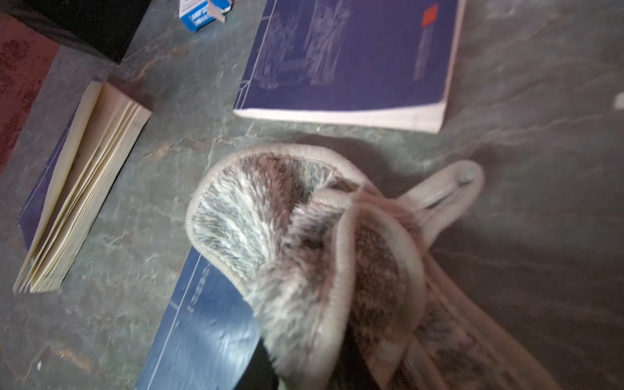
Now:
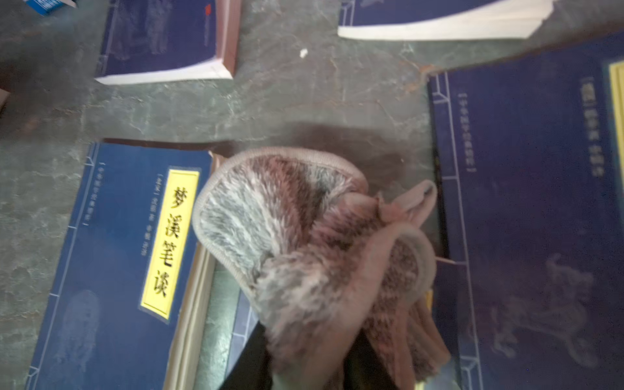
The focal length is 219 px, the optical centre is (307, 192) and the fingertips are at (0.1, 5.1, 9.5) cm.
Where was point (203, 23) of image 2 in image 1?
[417, 42]
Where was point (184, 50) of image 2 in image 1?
[368, 84]
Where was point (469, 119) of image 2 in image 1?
out of view
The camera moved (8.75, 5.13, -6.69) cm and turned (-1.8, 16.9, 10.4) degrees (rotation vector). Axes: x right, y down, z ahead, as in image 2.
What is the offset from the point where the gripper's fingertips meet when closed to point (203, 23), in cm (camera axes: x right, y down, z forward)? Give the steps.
In image 1: (417, 42)
Lens distortion: small
Corrected for the turn = (417, 42) rotated by (1.8, -16.9, -10.4) degrees = (320, 33)
Parallax in x = 320 − 203 = 117 px
Pixels from centre = 320 − 307 = 13 px
Depth = (focal length × move right − pixels from centre × move ahead) / parallax = (219 × 8.75 − 13 × (-6.69)) / 117 = (1916.25 − (-86.97)) / 117 = 2003.22 / 117 = 17.1 cm
Right of the camera ≈ -8.2 cm
Down from the camera ≈ -12.2 cm
From the fingertips = (right, down, depth) − fingertips = (-8.2, -12.2, 17.1) − (0.1, 5.1, 9.5) = (-8.3, -17.3, 7.6) cm
Between the fingers? no
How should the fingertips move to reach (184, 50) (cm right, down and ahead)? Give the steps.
In image 1: (368, 84)
Lens distortion: small
Corrected for the turn = (368, 84) rotated by (1.8, -16.9, -10.4) degrees = (282, 75)
Parallax in x = 282 − 184 = 98 px
Pixels from centre = 282 − 307 = -25 px
Depth = (focal length × move right − pixels from centre × move ahead) / parallax = (219 × 8.75 − (-25) × (-6.69)) / 98 = (1916.25 − 167.25) / 98 = 1749 / 98 = 17.8 cm
Right of the camera ≈ -10.0 cm
Down from the camera ≈ -10.7 cm
From the fingertips = (right, down, depth) − fingertips = (-10.0, -10.7, 17.8) − (0.1, 5.1, 9.5) = (-10.1, -15.8, 8.3) cm
Between the fingers? no
